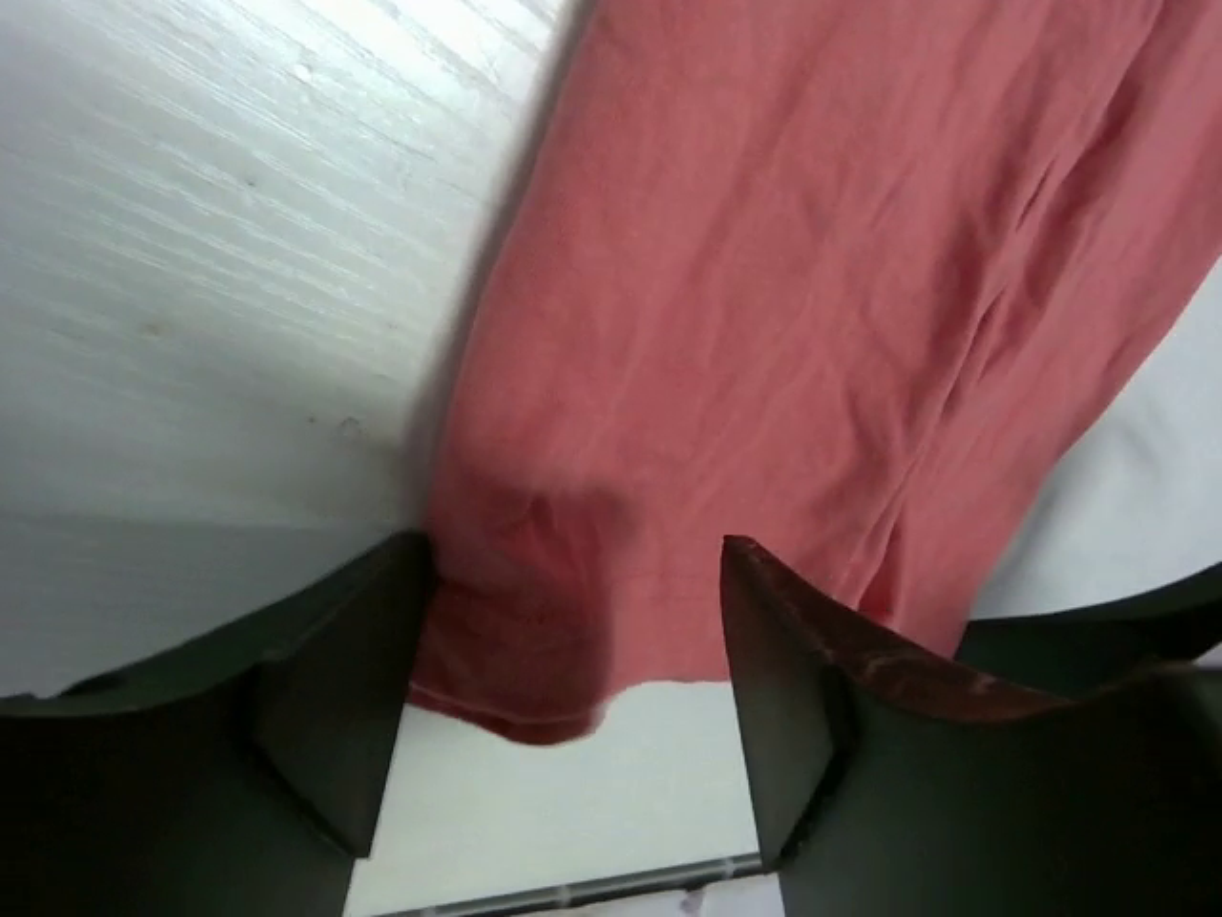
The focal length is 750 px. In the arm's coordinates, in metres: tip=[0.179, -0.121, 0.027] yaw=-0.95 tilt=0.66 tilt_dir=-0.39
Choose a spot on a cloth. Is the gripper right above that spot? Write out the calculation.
Cloth: pixel (837, 258)
Spot straight below the gripper: (555, 535)
Offset right in the picture ≈ 0.074 m
Offset up in the picture ≈ 0.044 m
Picture right, in the arm's axes = (cos(yaw), sin(yaw)) = (cos(-0.95), sin(-0.95)) = (0.582, -0.813)
Picture up, in the arm's axes = (-sin(yaw), cos(yaw)) = (0.813, 0.582)
Move = offset right · picture right + offset up · picture up = 0.074 · (0.582, -0.813) + 0.044 · (0.813, 0.582) = (0.079, -0.035) m
New position = tip + move = (0.179, -0.121) + (0.079, -0.035) = (0.258, -0.156) m
Distance to move = √(0.079² + (-0.035)²) = 0.086 m
Lined up (within 0.02 m)? 0.086 ≥ 0.02, so no
